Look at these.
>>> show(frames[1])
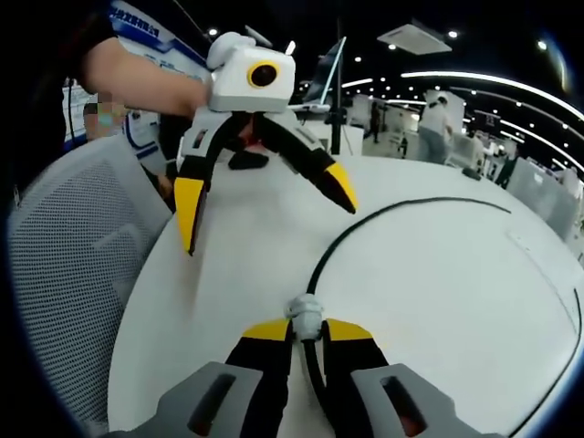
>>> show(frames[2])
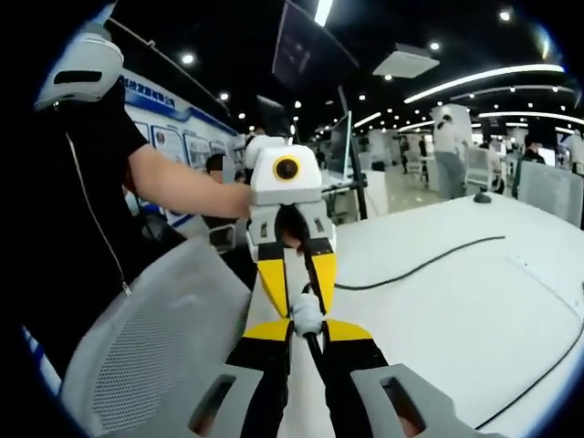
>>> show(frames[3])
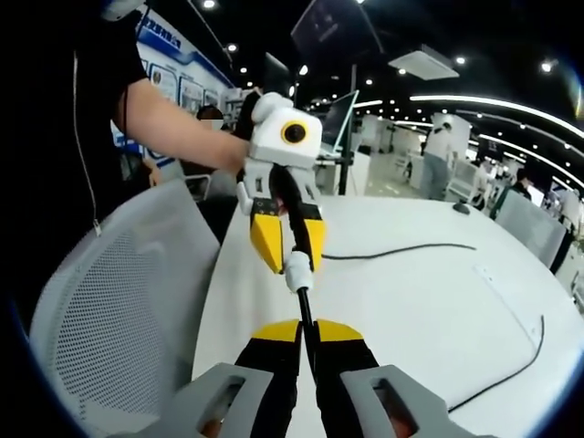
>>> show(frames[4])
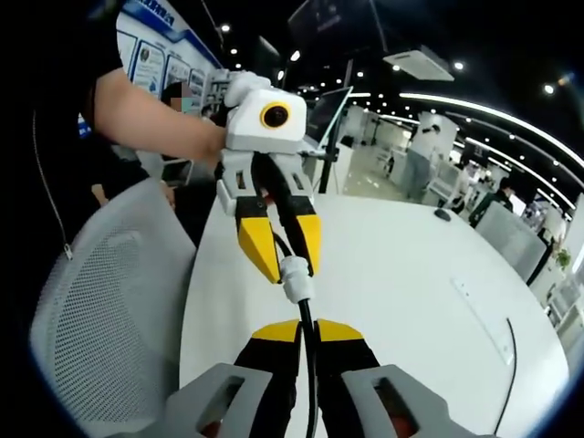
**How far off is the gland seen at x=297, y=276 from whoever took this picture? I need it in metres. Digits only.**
0.124

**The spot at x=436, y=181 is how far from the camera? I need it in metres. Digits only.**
2.531

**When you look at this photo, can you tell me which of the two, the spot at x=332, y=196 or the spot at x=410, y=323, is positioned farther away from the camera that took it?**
spot at x=332, y=196

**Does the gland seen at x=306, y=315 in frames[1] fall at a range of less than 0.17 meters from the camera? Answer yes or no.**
Yes.

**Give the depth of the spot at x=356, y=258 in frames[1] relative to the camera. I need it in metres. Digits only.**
0.179

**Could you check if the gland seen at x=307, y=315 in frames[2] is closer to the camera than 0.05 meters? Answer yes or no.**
No.

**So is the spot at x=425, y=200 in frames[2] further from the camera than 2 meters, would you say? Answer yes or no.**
Yes.

